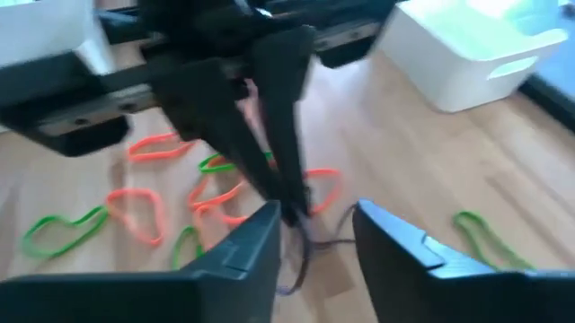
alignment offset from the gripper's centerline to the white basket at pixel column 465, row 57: 16 cm right and 5 cm up
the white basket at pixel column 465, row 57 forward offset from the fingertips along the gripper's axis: 22 cm
